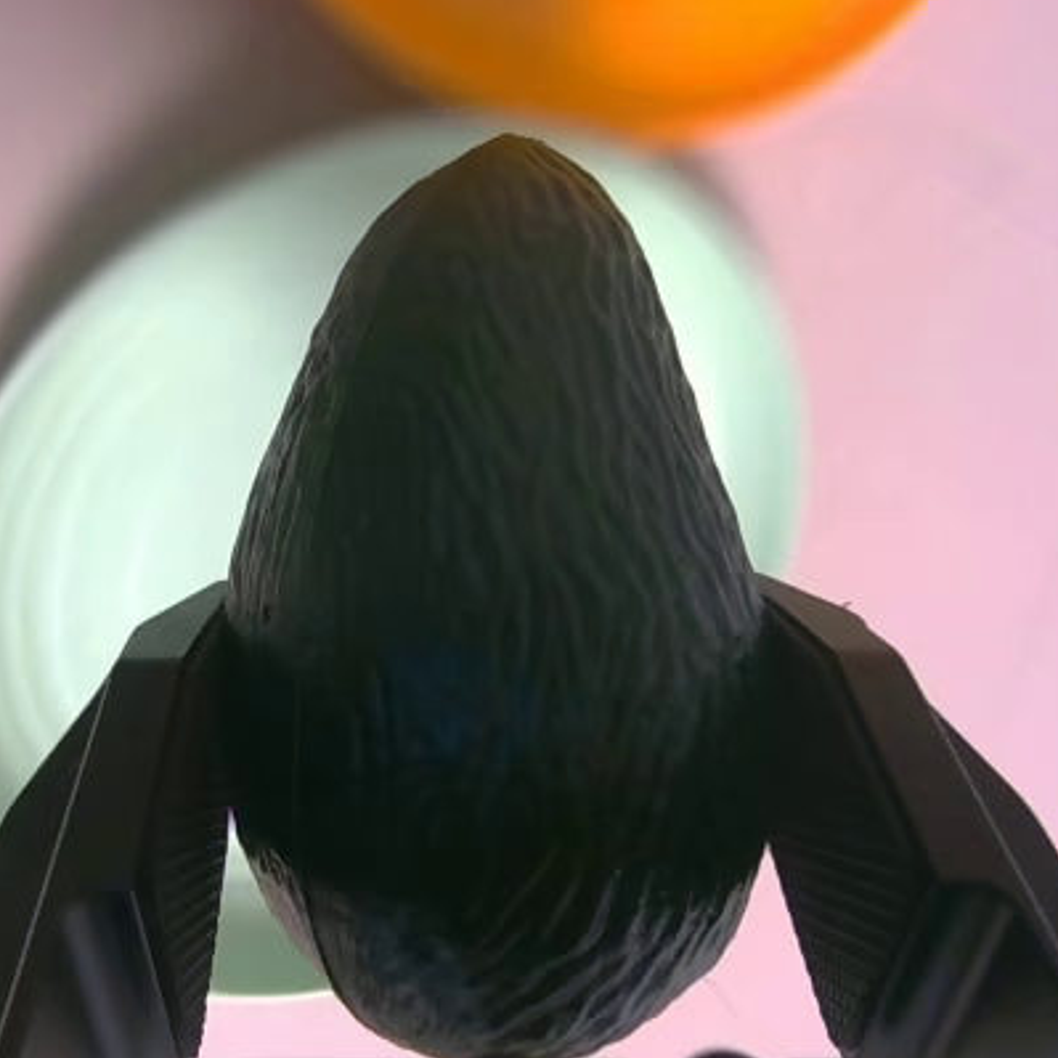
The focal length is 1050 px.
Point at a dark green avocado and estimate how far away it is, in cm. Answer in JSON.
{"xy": [491, 605], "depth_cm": 8.8}
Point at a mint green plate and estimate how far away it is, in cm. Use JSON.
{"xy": [104, 478], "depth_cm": 19.4}
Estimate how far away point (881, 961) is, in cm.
8.5
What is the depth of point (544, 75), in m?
0.183
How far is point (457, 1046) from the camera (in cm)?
10.1
